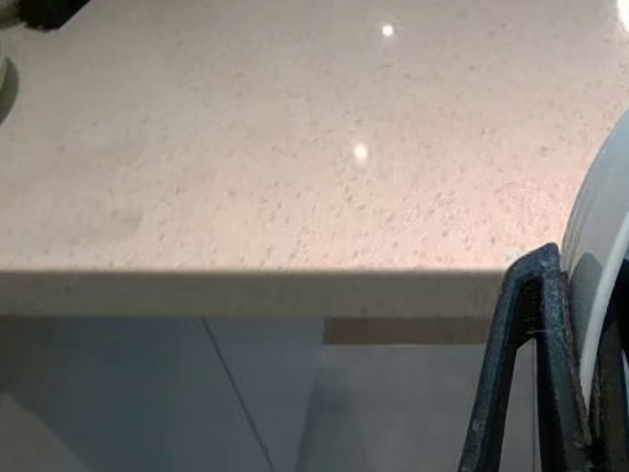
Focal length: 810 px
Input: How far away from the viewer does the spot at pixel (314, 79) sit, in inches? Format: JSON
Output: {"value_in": 21.4}
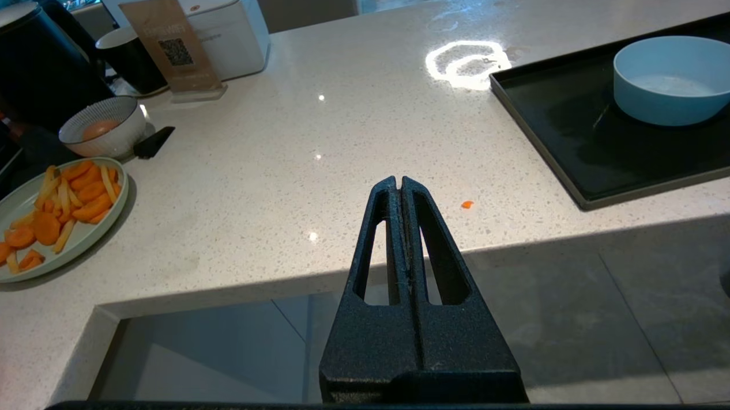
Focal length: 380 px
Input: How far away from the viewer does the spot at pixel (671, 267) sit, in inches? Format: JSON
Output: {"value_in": 42.8}
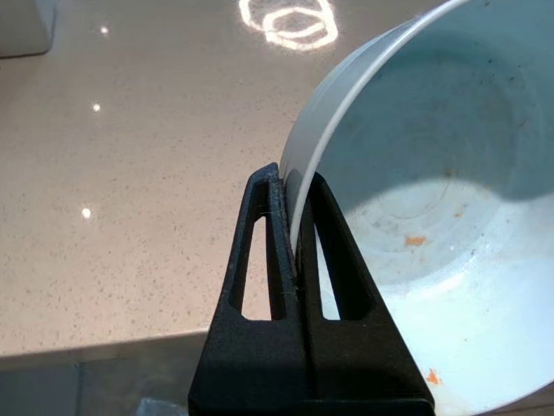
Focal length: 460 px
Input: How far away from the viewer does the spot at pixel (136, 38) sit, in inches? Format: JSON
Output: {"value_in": 25.4}
